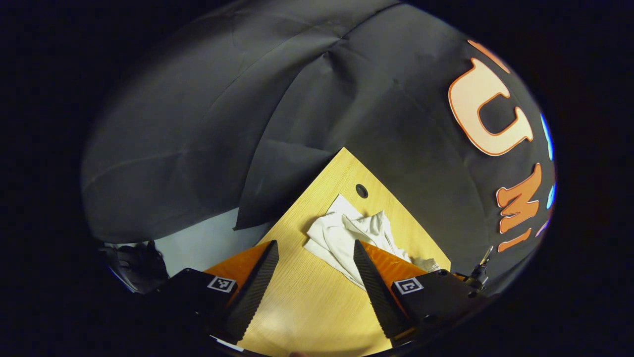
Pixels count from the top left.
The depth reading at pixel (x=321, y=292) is 9.7 in.
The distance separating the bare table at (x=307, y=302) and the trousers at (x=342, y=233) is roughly 7.9 in.
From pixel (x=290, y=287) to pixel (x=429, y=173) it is 23.1 in.
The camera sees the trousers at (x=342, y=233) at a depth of 14.1 in.
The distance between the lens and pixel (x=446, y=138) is 14.7 in.
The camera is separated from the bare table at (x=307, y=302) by 8.6 in.
